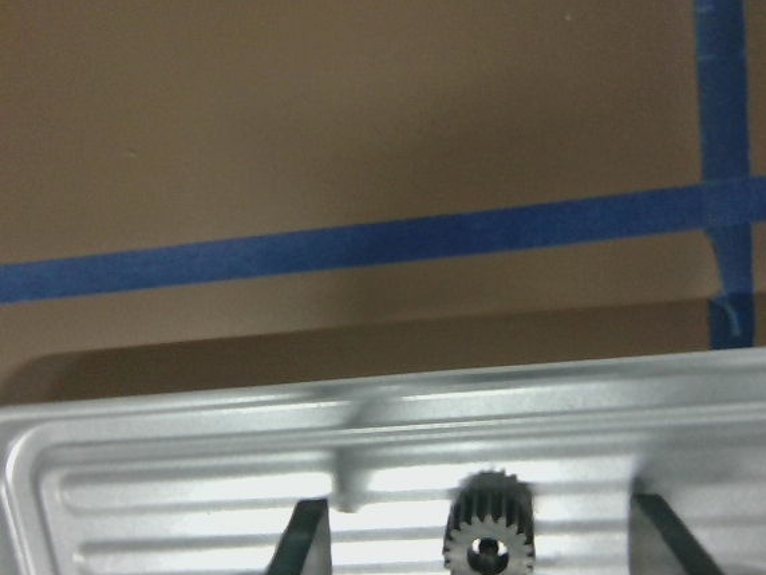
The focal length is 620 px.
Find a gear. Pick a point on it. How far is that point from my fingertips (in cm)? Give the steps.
Where the fingertips would meet: at (477, 523), depth ≈ 16.0 cm
Gear: at (489, 554), depth ≈ 14.9 cm
Ahead = object depth − fingertip depth = 14.9 − 16.0 = -1.1 cm
Right of the fingertips ≈ 0.2 cm
Down from the fingertips ≈ 0.3 cm
Distance = √(ahead² + right² + down²) = √((-1.1)² + 0.2² + 0.3²) = 1.2 cm
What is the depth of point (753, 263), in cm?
13.8
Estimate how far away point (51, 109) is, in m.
0.151
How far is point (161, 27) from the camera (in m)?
0.145
